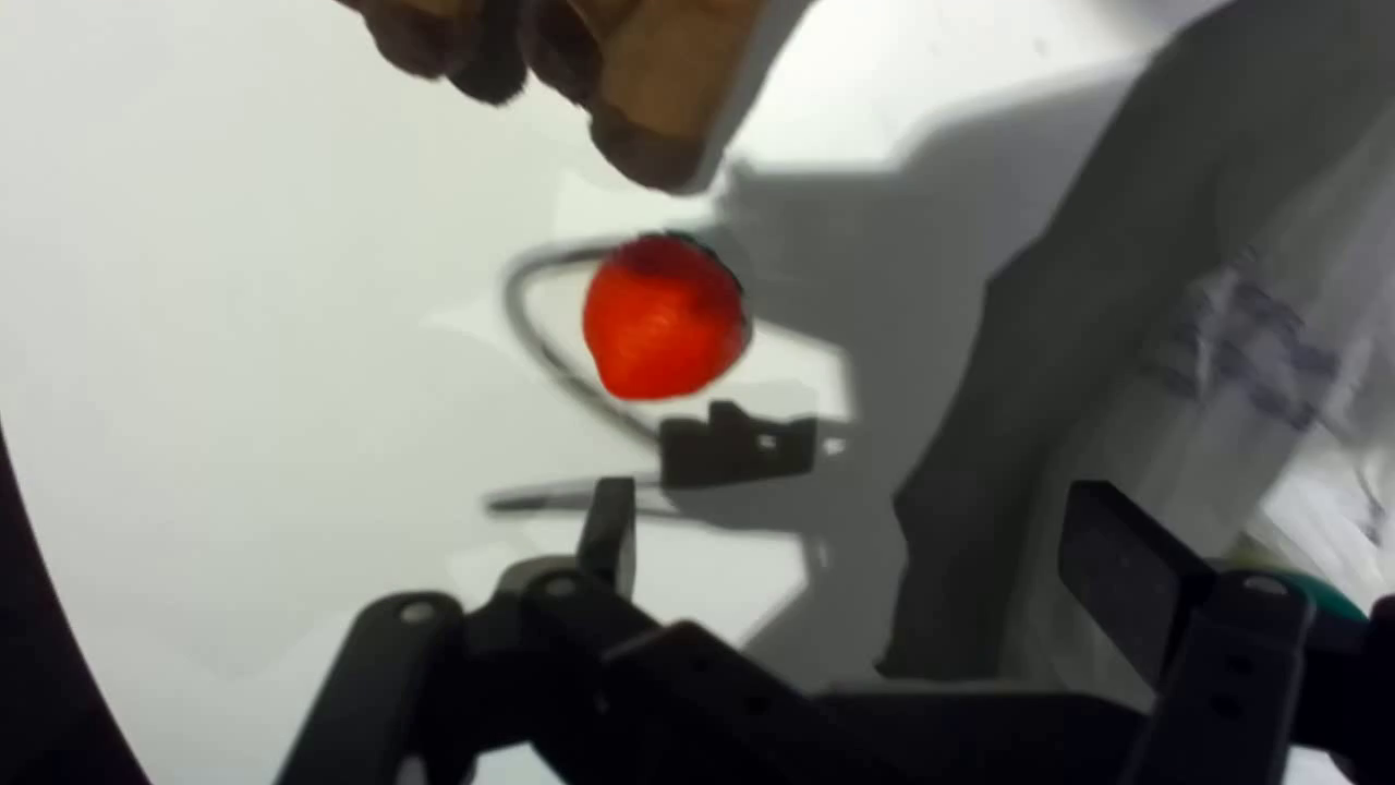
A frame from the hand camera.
Give me the width of the red strawberry, please.
A: 4.4 centimetres B: 2.2 centimetres
Answer: A: 4.4 centimetres
What is the depth value of the red strawberry?
A: 45.3 centimetres B: 20.5 centimetres C: 67.4 centimetres D: 30.5 centimetres
Answer: B: 20.5 centimetres
